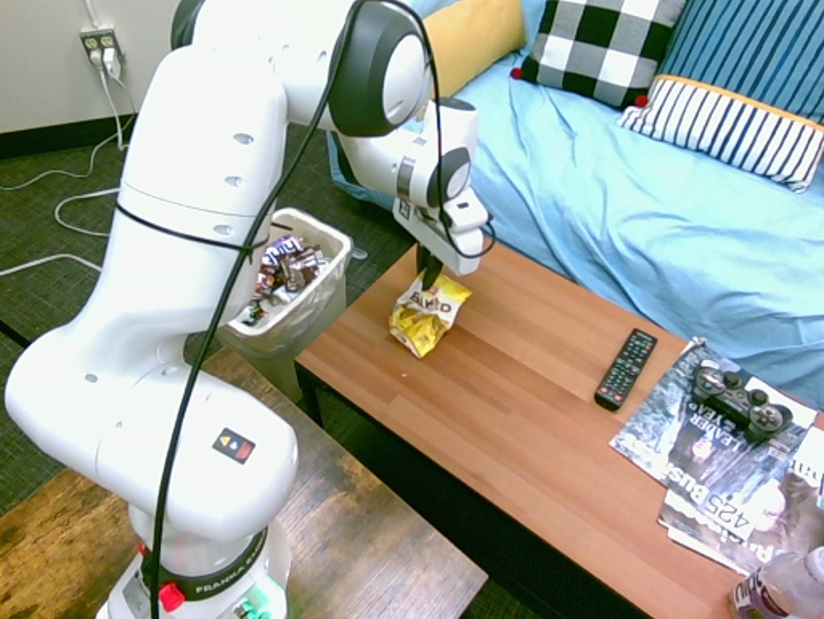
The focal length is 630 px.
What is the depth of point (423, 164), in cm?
84.6
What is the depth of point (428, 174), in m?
0.844
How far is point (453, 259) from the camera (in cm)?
98.7
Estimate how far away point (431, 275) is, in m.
1.074
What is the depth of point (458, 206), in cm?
95.7
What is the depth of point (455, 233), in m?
0.954
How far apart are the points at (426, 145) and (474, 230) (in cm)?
17.6
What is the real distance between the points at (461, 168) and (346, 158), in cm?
16.1
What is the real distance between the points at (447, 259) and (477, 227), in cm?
7.4
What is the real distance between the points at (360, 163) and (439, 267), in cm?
27.7
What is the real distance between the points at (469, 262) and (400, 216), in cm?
17.8
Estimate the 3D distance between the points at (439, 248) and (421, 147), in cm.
21.3
